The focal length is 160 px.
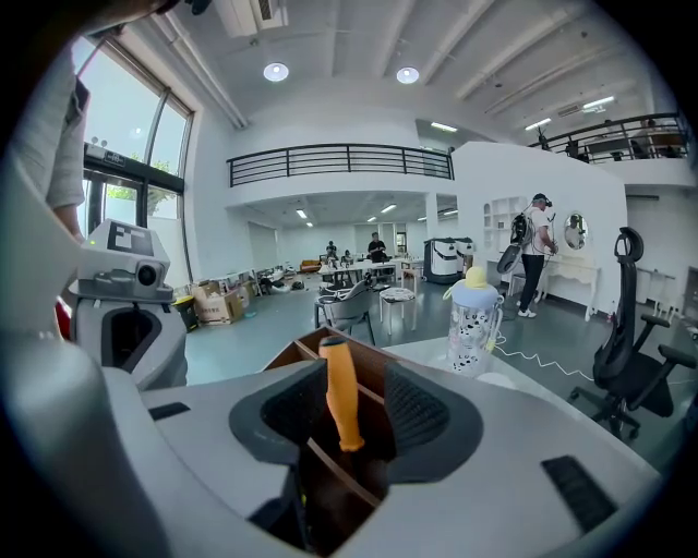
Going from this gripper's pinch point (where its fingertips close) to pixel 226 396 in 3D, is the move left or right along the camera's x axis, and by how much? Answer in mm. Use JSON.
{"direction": "left", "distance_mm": 46}

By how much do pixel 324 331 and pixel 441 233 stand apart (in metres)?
4.959

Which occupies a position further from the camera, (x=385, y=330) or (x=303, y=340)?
(x=385, y=330)

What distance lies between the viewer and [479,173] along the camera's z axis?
2.835m

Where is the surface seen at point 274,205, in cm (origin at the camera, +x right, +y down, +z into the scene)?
(-204.3, -197.7, 385.4)

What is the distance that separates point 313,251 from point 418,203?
3.752 m

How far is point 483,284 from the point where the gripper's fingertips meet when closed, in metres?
0.269

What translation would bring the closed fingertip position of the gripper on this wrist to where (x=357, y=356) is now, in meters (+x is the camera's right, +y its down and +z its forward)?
(0.013, 0.039, 0.082)

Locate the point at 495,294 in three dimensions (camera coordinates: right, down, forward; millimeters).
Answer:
(243, 24, 226)

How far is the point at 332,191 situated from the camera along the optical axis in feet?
11.472

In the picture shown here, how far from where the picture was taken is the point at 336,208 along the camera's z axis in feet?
14.865

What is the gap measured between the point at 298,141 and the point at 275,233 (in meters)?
3.306

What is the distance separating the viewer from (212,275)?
272.3 centimetres

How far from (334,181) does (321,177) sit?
0.323 metres

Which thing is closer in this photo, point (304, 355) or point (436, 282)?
point (304, 355)

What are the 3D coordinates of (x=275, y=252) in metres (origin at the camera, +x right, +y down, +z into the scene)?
(-2.786, -1.033, 5.593)

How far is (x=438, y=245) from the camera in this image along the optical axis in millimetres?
3364

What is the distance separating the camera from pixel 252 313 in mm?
2742

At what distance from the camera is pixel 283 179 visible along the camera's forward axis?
3282 mm

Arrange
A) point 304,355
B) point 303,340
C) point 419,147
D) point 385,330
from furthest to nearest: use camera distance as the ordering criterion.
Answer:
1. point 419,147
2. point 385,330
3. point 303,340
4. point 304,355

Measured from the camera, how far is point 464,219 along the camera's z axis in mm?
3615

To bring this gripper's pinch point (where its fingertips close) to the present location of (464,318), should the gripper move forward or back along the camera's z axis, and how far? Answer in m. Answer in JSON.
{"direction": "forward", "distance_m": 0.142}

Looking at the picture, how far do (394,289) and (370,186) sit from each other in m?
2.811

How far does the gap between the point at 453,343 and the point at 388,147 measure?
4.720m

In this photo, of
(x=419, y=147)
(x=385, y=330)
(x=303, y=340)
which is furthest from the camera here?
(x=419, y=147)

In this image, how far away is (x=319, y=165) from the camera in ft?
10.965

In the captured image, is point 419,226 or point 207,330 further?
point 419,226
